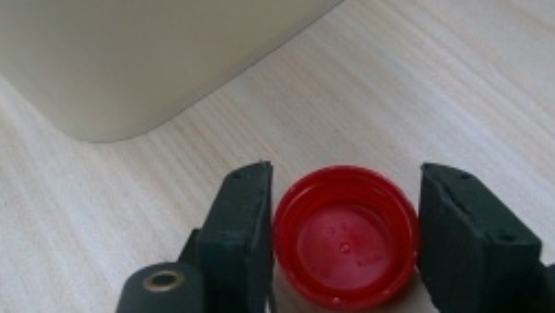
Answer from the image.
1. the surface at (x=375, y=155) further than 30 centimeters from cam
no
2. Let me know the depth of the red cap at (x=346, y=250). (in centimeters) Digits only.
9.2
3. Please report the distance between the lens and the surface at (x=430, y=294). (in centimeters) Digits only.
9.2
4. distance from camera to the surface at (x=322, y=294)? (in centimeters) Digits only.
9.4
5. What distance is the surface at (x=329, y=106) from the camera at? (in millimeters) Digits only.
137
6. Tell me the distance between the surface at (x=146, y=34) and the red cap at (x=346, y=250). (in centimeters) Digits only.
6.7
